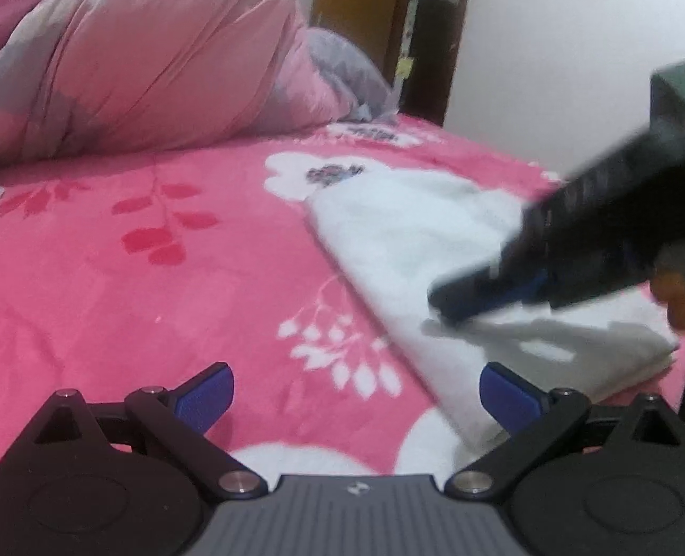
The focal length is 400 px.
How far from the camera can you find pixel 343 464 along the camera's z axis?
0.151 metres

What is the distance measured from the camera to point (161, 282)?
24.8 cm

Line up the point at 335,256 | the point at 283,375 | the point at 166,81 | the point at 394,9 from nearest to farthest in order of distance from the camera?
the point at 283,375
the point at 335,256
the point at 166,81
the point at 394,9

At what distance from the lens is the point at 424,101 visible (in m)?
3.033

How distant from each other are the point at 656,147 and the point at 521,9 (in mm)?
2063

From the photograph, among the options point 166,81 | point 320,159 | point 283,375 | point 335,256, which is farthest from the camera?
point 320,159

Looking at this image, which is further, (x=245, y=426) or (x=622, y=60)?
(x=622, y=60)

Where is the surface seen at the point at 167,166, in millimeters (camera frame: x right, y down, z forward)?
(-229, -144, 466)

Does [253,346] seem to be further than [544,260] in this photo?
Yes

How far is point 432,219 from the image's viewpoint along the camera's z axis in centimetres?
32.6

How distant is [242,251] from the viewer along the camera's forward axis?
0.305 metres

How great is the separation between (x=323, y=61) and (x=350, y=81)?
0.389ft

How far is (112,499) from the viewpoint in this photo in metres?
0.049

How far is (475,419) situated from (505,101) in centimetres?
198.2

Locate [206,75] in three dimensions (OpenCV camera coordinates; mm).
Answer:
(-191, -280, 474)

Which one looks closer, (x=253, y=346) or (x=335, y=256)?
(x=253, y=346)

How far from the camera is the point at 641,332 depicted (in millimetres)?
207

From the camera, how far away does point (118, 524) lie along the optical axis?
1.75 inches

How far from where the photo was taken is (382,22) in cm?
245.1

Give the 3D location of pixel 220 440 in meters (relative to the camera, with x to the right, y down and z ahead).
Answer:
(-0.052, 0.068, 0.151)

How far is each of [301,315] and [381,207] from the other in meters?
0.138

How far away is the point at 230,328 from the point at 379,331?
88mm

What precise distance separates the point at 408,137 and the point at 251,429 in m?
0.858
